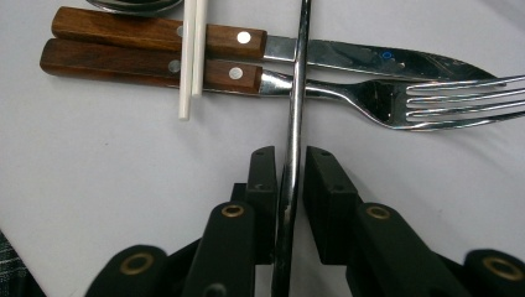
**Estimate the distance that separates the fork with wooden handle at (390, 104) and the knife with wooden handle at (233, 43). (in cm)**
They're about 7.3 cm apart.

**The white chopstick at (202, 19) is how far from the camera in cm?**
The white chopstick at (202, 19) sits about 11.4 cm away.

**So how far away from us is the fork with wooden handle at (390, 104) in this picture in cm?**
The camera is 11.4 cm from the fork with wooden handle at (390, 104).

